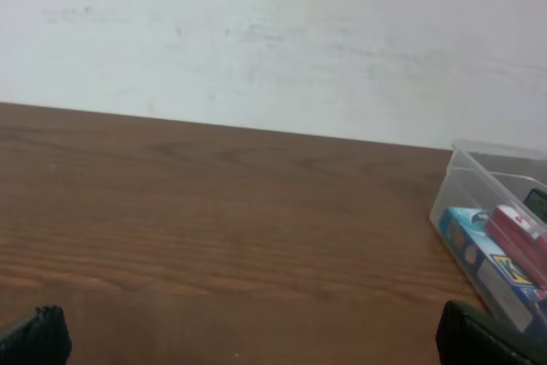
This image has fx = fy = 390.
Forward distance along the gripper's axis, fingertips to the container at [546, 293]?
0.161 m
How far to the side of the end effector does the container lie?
right by 0.235 m
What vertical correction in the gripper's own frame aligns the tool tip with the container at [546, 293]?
down by 0.135 m
